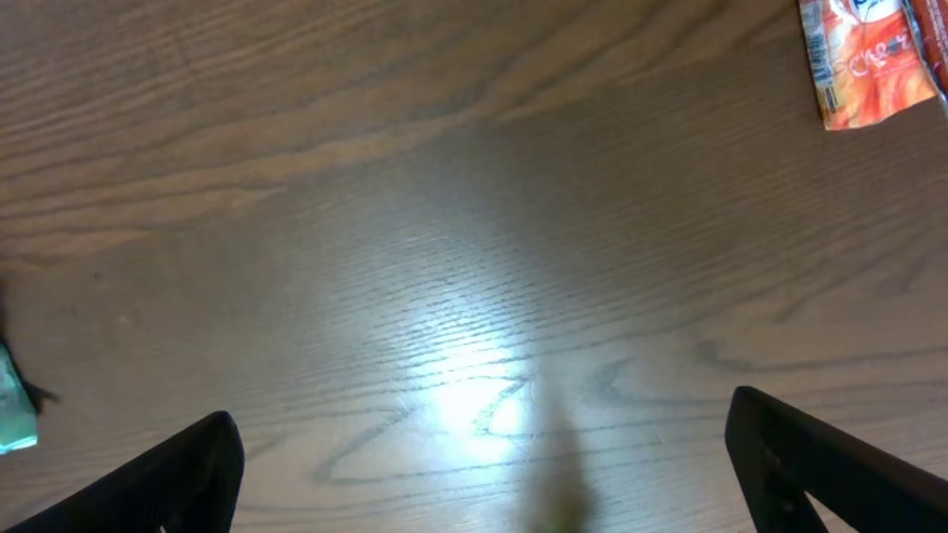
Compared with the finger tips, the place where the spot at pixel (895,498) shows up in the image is lower.
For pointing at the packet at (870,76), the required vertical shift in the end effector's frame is up.
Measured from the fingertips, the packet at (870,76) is 291 millimetres away.
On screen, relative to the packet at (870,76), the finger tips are lower.
